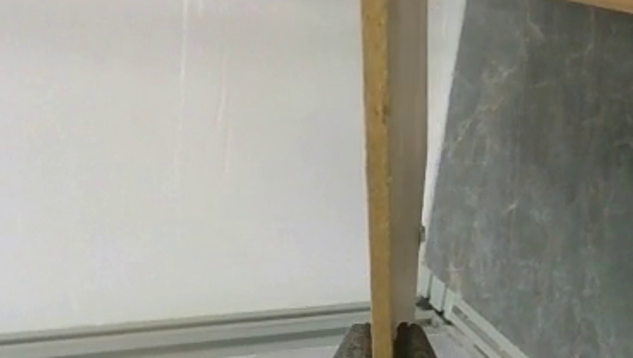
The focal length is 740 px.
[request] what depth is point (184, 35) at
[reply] 61.7 centimeters.
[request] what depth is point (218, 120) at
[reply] 64.8 centimeters.
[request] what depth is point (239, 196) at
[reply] 67.4 centimeters.
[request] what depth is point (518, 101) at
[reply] 58.3 centimeters.
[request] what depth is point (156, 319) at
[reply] 68.3 centimeters.
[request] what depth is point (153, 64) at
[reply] 61.6 centimeters.
